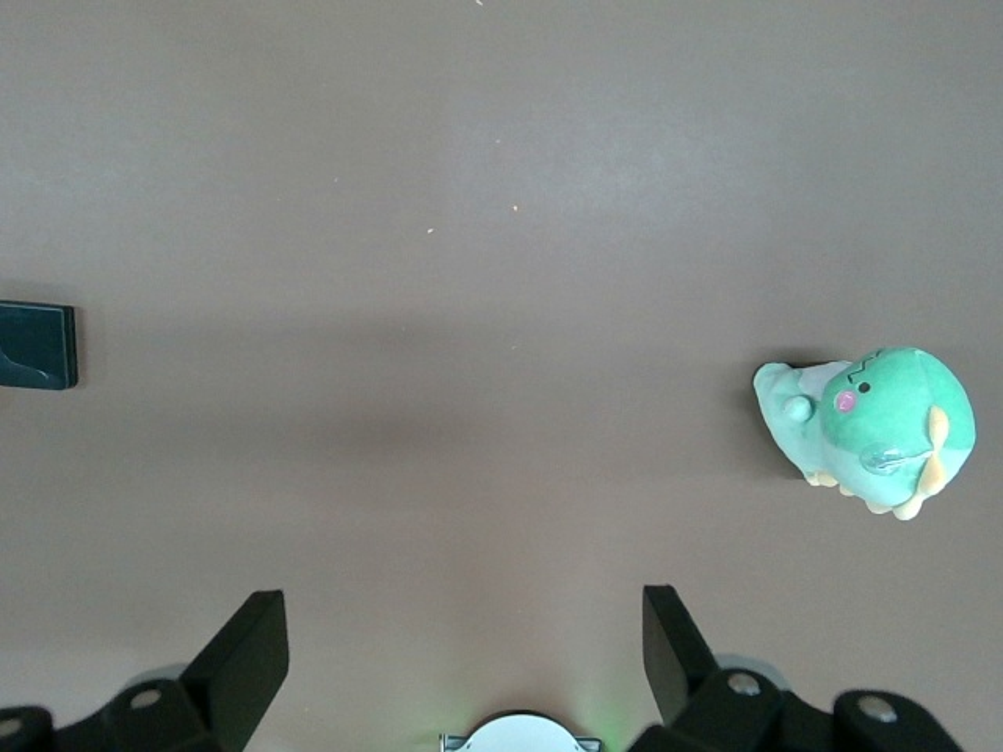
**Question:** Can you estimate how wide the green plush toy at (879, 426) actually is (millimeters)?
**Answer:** 162 mm

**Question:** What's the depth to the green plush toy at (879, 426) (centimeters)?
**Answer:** 44.4 cm

